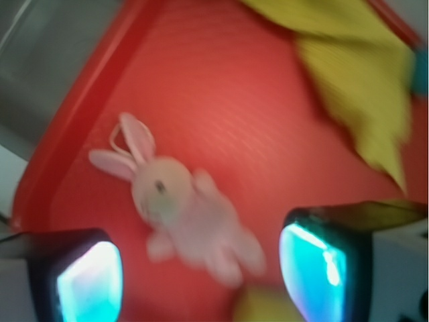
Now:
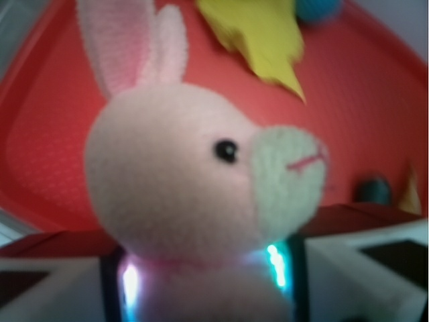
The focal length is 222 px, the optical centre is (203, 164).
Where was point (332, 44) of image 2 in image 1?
out of view
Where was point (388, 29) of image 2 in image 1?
out of view
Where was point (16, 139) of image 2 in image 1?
[66, 185]
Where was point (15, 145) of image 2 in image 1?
[64, 191]
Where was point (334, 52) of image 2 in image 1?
out of view
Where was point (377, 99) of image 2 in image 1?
out of view
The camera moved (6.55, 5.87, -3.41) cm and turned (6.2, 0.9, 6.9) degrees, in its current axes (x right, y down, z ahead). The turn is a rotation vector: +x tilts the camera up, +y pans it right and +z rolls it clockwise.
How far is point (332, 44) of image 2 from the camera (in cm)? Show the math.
Match in image 1: out of view, so can't triangulate
Estimated depth ≈ 20.6 cm
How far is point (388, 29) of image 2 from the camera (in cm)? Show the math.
Match in image 1: out of view, so can't triangulate
Estimated depth ≈ 20.1 cm
